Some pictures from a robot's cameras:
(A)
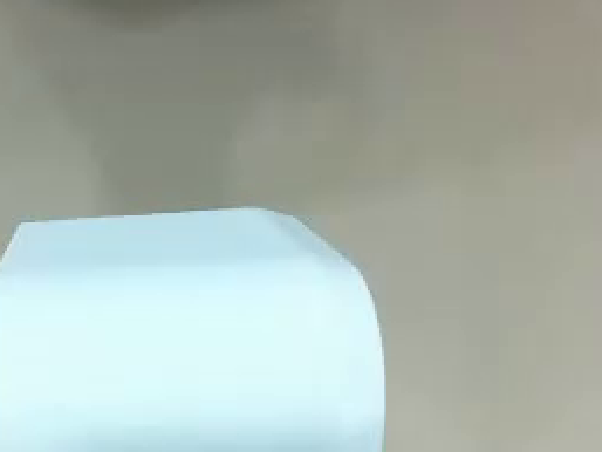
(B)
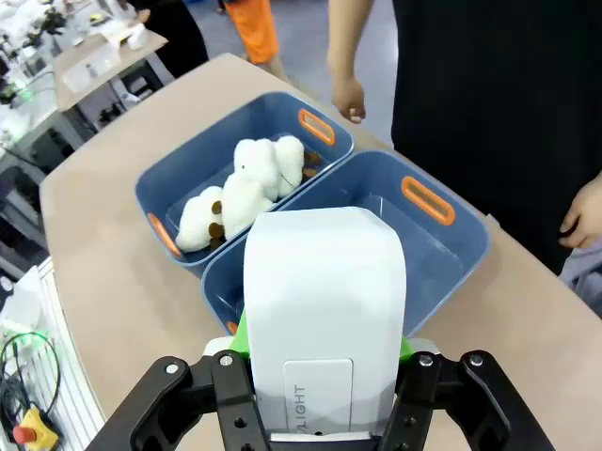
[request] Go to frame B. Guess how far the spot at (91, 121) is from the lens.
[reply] 2.155 m
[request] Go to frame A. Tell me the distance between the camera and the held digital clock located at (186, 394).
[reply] 0.089 m
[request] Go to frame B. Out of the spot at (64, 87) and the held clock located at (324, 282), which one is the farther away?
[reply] The spot at (64, 87)
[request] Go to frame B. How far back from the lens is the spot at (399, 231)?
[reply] 0.444 m
